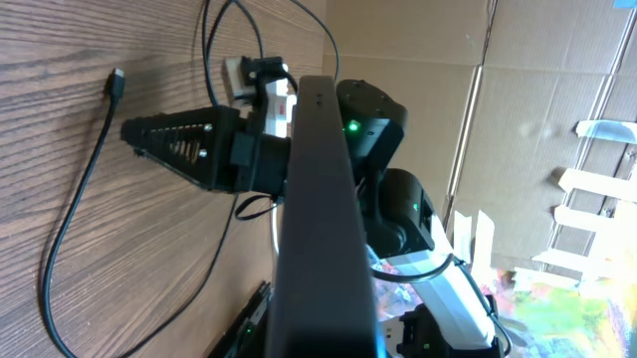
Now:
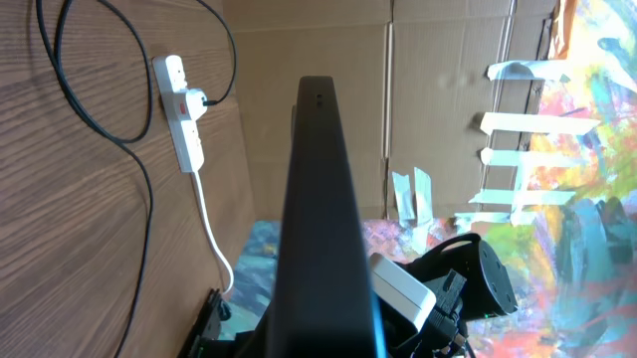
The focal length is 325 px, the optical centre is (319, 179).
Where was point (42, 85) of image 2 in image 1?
[194, 68]
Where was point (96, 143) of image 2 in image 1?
hidden
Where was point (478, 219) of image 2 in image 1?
[540, 280]
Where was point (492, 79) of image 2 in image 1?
[580, 135]
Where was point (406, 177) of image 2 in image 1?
[468, 219]
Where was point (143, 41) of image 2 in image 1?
[263, 48]
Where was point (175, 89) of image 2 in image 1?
[279, 93]
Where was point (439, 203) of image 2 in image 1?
[499, 253]
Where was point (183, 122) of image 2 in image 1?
[278, 122]
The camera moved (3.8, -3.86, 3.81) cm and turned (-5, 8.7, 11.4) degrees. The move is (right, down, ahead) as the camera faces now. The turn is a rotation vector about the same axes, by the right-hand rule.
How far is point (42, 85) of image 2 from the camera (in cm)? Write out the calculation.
Match in image 1: (194, 68)
Lens distortion: small
Corrected for the turn = (194, 68) rotated by (5, -8.7, -11.4) degrees = (103, 61)
Parallax in x = 103 - 42 = 61 px
Pixels from centre = 103 - 319 = -216 px
Depth = (focal length · move right - pixels from centre · move ahead) / parallax = (325 · 3.8 - (-216) · 3.81) / 61 = (1235 - (-822.96)) / 61 = 2057.96 / 61 = 33.7 cm
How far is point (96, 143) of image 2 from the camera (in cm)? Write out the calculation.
Match in image 1: hidden, so can't triangulate
Depth ≈ 39.7 cm
